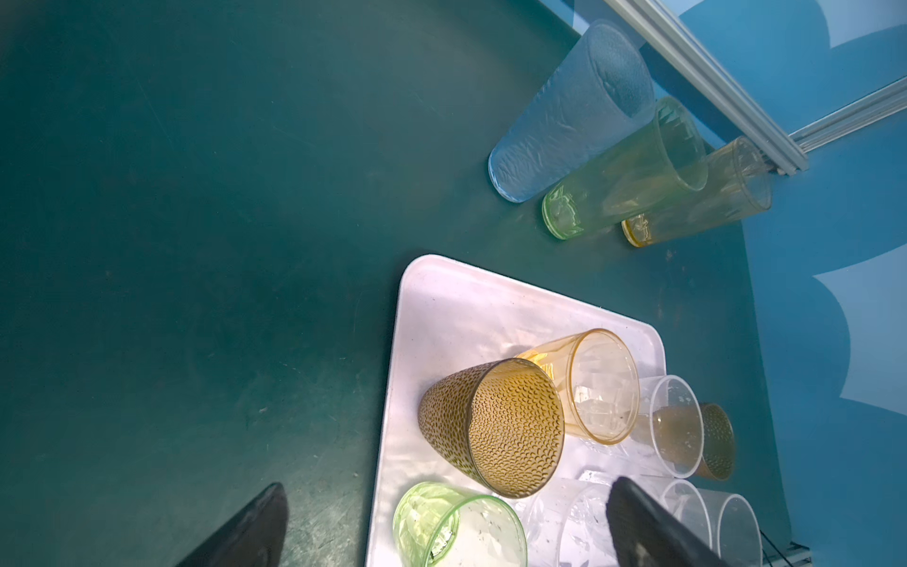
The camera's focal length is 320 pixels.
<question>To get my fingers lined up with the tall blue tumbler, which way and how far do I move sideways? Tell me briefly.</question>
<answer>11.3 cm to the right.</answer>
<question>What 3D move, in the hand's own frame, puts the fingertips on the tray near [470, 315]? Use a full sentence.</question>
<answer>It's 2.6 cm to the right, 5.1 cm down and 20.6 cm forward.</answer>
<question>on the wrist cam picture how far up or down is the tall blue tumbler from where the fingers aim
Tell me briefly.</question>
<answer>Shift 11.2 cm up to line up.</answer>
